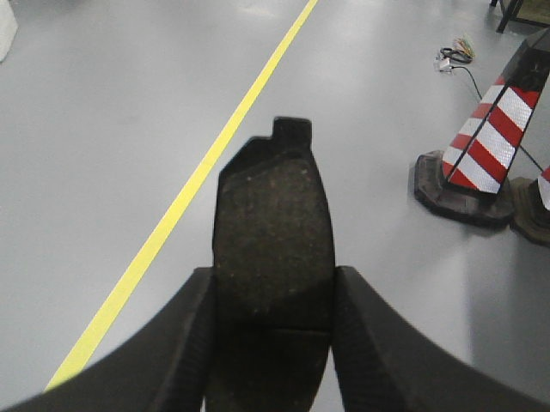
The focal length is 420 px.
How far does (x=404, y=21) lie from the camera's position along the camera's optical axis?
3095mm

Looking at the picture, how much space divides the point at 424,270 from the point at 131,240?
0.971 metres

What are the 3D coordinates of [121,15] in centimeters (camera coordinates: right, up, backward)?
(-95.0, 111.9, -268.2)

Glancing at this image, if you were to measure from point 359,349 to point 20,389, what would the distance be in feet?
3.964

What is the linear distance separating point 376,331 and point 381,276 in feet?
4.499

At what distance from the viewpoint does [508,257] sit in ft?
4.999

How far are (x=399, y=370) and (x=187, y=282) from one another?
6.3 cm

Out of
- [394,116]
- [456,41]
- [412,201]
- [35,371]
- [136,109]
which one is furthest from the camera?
[456,41]

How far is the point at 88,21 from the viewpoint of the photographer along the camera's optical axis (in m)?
2.575

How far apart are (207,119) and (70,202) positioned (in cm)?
70.2

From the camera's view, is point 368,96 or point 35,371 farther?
point 368,96

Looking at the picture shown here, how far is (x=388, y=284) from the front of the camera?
1381 mm

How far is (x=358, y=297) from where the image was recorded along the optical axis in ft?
0.355

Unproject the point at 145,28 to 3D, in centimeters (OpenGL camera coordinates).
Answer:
(-76.9, 99.7, -257.3)

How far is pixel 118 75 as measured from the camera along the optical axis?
214.6 cm

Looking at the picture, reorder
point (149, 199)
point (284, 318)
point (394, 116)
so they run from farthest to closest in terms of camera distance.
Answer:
point (394, 116)
point (149, 199)
point (284, 318)

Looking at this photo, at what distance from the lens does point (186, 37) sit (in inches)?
99.66

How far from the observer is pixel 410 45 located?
2788mm

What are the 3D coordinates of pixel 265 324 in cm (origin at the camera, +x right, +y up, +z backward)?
(-0.2, -3.9, -12.8)

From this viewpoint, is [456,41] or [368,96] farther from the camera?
[456,41]

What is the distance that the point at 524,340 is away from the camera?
129.1cm

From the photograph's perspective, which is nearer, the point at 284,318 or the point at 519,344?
the point at 284,318

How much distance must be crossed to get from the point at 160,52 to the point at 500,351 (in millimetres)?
2095
